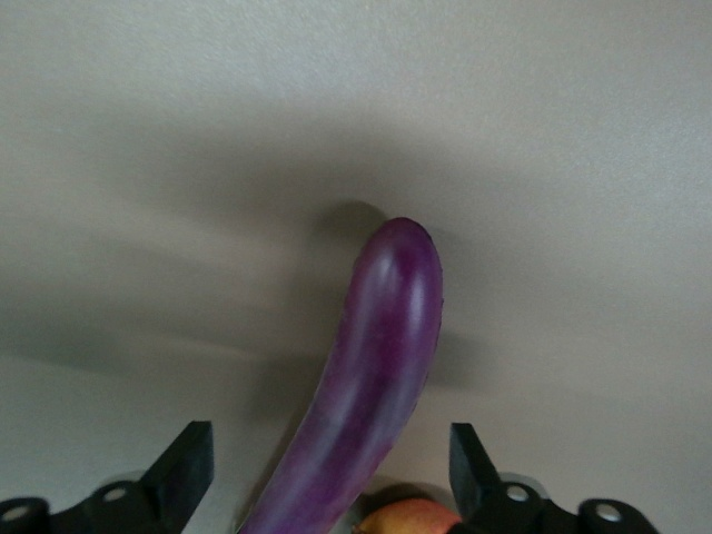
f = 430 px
Along the viewing direction, how far away is the apple at pixel <413, 518>?
Answer: The apple at pixel <413, 518> has a depth from the camera of 21.2cm.
From where the camera is, is the surface at <594, 216> the more distant one compared to the surface at <546, 51>?
Answer: Yes
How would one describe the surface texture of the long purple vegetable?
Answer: Smooth and glossy, with paler streaks
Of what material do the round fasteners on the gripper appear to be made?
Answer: Metal
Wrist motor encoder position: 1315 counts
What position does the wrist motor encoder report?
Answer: The wrist motor encoder reports a position of 1315 counts.
How far does the eggplant at pixel <379, 357> lie from the point of view of this shot?
Answer: The eggplant at pixel <379, 357> sits 15.1cm from the camera.
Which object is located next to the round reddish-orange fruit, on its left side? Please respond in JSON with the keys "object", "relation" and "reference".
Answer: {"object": "eggplant", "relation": "next to", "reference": "round reddish-orange fruit"}
